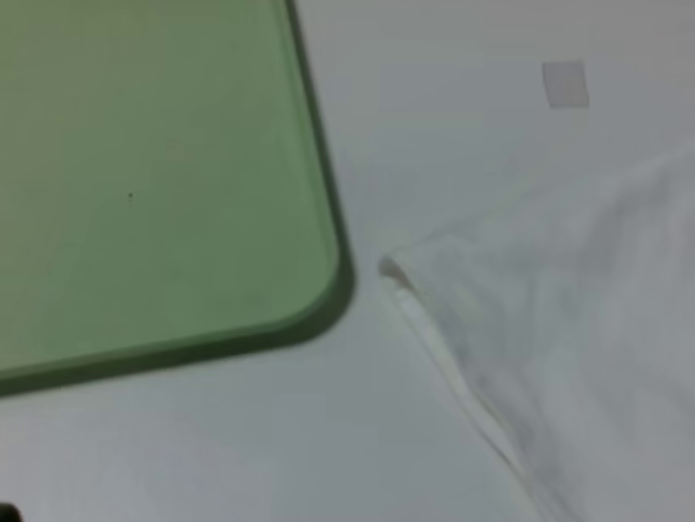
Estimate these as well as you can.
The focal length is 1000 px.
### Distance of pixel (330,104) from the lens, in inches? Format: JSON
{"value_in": 18.3}

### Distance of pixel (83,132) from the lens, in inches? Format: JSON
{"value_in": 18.2}

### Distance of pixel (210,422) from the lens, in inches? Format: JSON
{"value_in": 15.2}

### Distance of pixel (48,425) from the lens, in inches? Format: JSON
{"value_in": 15.3}

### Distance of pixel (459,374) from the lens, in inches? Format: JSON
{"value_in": 15.2}

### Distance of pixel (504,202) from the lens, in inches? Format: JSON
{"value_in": 16.6}

